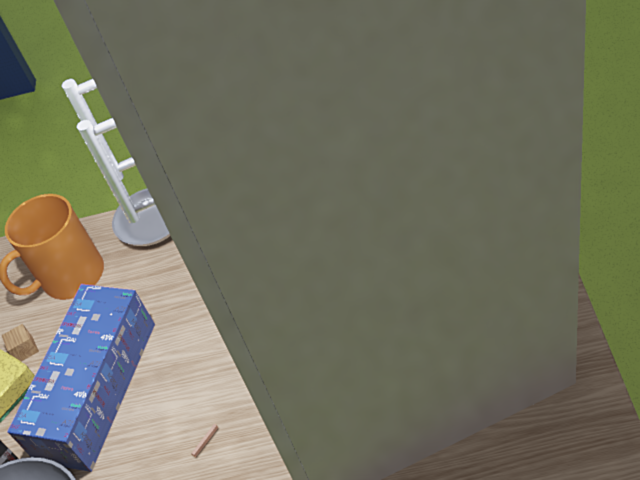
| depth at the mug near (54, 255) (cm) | 112 |
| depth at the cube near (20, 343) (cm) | 111 |
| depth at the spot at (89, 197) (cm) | 221 |
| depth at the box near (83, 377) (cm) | 101 |
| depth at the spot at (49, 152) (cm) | 235 |
